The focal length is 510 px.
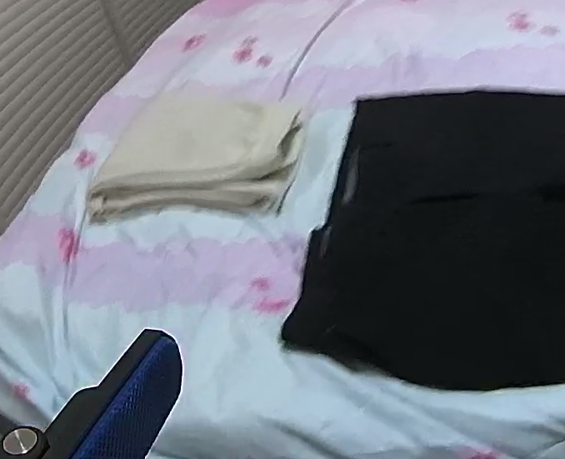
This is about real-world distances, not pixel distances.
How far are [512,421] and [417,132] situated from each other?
1.331 feet

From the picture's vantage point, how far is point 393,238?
0.53 metres

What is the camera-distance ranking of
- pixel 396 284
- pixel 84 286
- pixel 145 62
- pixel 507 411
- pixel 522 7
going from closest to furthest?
pixel 507 411, pixel 396 284, pixel 84 286, pixel 522 7, pixel 145 62

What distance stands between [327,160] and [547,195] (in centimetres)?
29.8

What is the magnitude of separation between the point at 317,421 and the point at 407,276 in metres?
0.17

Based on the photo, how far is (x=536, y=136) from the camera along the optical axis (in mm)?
587

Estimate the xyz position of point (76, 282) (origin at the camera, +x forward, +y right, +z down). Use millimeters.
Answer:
(666, -288, 76)

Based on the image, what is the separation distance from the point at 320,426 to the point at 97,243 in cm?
43.5

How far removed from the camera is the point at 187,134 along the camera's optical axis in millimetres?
757

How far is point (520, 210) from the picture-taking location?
0.51 metres

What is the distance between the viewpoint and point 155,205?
0.72 m

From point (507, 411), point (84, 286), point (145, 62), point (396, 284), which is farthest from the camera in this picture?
point (145, 62)

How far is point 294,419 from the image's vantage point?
17.53 inches

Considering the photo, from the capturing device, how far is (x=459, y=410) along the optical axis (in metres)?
0.40

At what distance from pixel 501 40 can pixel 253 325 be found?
1.972 ft

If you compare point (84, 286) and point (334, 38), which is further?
point (334, 38)

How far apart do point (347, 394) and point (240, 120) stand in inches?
17.72

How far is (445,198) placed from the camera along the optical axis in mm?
564

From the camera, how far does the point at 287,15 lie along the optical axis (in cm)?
104.7

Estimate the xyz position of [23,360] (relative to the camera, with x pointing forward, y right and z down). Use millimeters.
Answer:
(578, -336, 167)

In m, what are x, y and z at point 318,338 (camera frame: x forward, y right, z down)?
(0.471, 0.032, 0.102)

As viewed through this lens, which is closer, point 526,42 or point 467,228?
point 467,228
